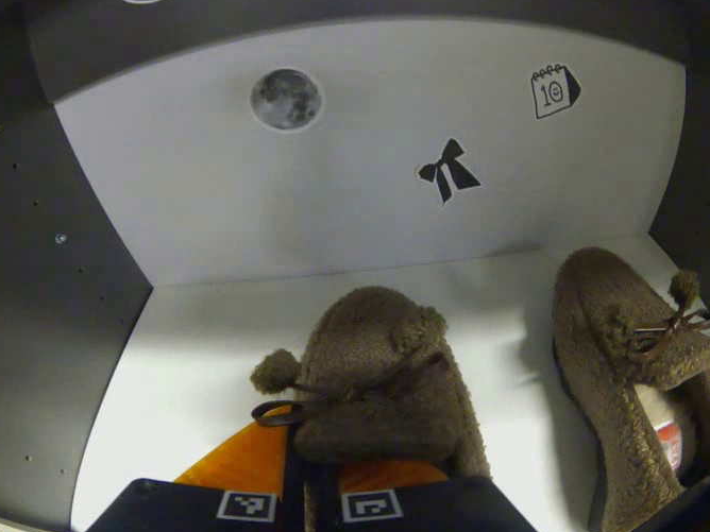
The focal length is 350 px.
How far off is the white shelf located at (183, 357) from the spot at (219, 491), in centimeters? Leave out the unit. 17.2
Which is further off, the white shelf located at (183, 357) or the spot at (356, 499)? white shelf located at (183, 357)
What's the depth to the spot at (559, 173), in centimeters? Leave out the unit. 20.6
Quick one: how much further out is the spot at (244, 380) than the spot at (219, 491), in centimeters? Leave out the unit. 13.4
Distance of the spot at (220, 166) from the lens, in centimeters? Leave out the unit. 18.6
Quick sanity check: the spot at (305, 339) more than 10 cm out from the camera? yes
